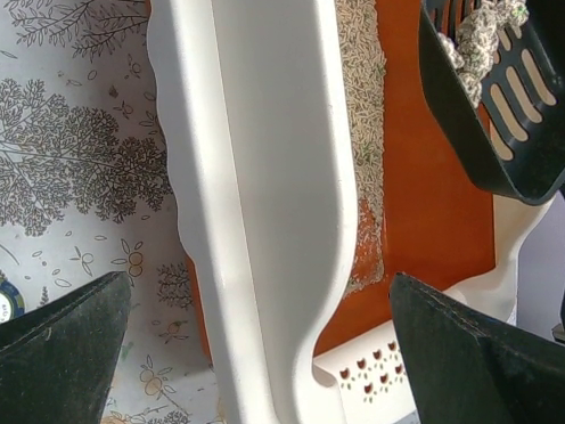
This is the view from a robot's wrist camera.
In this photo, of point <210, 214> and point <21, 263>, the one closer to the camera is point <210, 214>.
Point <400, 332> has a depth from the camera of 14.2 cm.
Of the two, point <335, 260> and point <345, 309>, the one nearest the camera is point <335, 260>.
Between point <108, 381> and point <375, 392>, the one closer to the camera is point <108, 381>.
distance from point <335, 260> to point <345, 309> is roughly 23.3 cm
